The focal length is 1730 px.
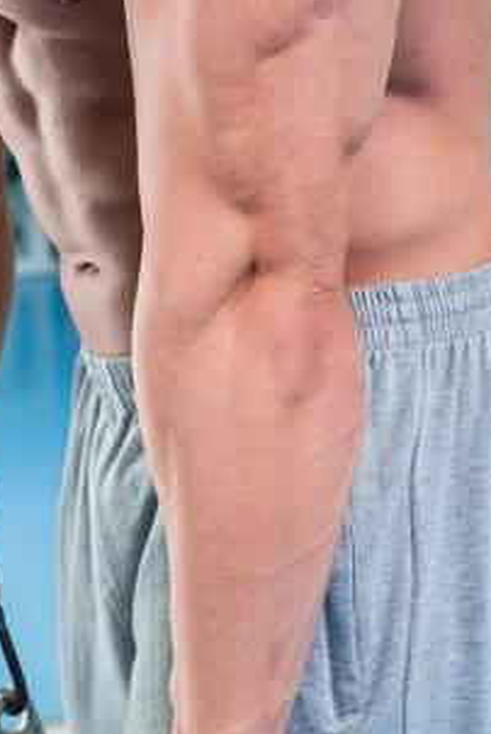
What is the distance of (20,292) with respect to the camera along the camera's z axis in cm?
217

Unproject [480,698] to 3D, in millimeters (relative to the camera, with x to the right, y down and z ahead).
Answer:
(162, 229, 1222)

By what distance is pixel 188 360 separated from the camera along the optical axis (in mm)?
961

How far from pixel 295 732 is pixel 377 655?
0.08 meters

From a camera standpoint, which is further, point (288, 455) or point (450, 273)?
point (450, 273)

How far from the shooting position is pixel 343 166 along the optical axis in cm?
95

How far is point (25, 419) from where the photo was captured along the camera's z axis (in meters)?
2.20

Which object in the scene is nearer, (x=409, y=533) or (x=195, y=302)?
(x=195, y=302)

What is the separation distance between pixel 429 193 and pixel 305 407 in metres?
0.25

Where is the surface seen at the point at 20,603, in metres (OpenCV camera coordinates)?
(-0.29, 0.30, 2.22)

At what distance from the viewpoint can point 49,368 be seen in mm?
2203

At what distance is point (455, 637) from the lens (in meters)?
1.20

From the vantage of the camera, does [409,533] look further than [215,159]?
Yes

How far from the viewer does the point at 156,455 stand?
0.99 meters

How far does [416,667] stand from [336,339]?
292 mm

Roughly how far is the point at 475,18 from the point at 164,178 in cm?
33

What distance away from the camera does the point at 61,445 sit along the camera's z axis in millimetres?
2221

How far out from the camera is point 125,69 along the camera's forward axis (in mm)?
1167

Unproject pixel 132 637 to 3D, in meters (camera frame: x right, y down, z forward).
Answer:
(-0.09, 0.21, 1.33)

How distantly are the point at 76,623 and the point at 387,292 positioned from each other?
0.42m

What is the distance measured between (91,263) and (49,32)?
0.20 m
